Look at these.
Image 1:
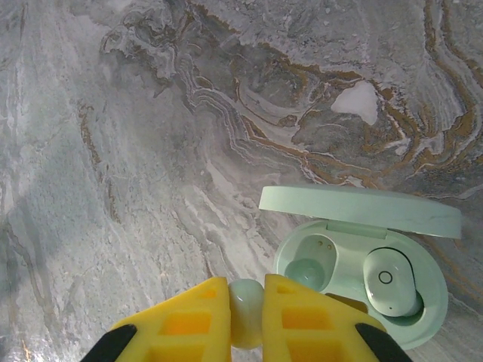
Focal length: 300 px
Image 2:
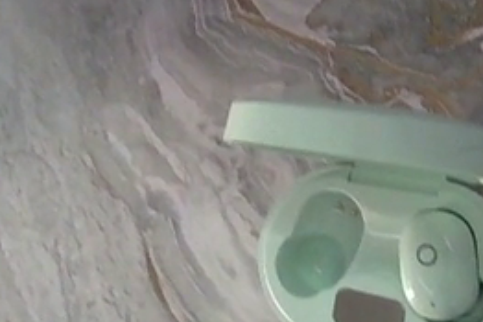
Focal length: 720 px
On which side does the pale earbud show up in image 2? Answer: Right
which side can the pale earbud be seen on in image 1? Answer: Right
